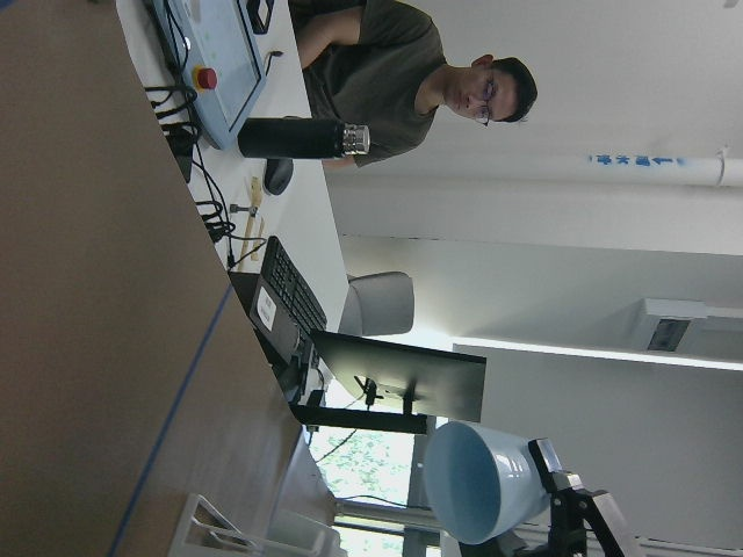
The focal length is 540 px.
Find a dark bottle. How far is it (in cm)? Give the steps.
Pixel: (264, 138)
Endpoints: (303, 118), (303, 158)
Span in the image = 158 - 118 = 40 px
True span ≈ 6.7 cm
Distance from the camera = focal length * true span / span in the image = 540 * 6.7 / 40 = 90.5 cm
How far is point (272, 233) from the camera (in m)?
1.131
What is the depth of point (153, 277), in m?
0.562
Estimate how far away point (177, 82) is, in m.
0.742
